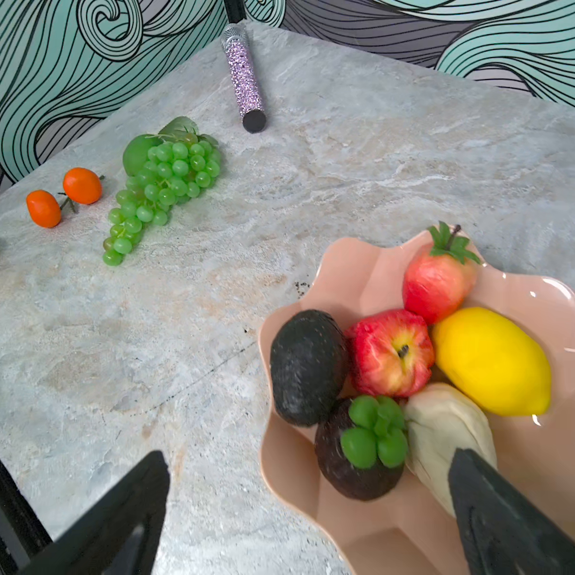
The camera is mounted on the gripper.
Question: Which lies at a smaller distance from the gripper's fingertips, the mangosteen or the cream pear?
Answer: The mangosteen

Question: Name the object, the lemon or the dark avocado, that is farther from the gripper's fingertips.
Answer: The lemon

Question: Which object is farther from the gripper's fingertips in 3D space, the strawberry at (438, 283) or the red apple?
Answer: The strawberry

